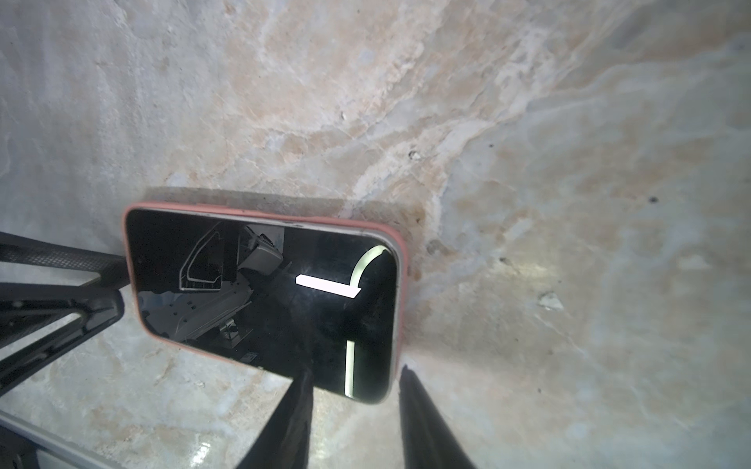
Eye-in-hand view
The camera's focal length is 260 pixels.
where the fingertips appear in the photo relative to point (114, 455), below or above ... Above
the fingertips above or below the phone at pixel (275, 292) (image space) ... Below
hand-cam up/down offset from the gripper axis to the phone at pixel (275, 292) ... Up by 22 mm
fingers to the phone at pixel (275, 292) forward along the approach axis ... 22 mm
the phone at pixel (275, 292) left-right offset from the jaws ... Left by 31 mm
